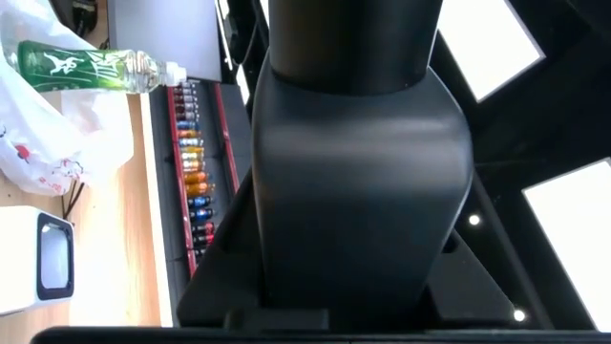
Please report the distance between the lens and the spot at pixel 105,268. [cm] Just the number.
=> 66.9
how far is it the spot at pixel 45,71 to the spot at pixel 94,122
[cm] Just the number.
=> 15.7
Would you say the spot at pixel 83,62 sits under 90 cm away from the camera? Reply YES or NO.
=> YES
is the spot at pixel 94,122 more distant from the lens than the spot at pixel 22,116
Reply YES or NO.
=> YES
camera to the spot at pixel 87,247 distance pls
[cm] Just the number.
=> 67.3
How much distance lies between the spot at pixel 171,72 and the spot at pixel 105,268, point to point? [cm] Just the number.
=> 45.3
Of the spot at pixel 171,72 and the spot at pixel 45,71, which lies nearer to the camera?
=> spot at pixel 45,71
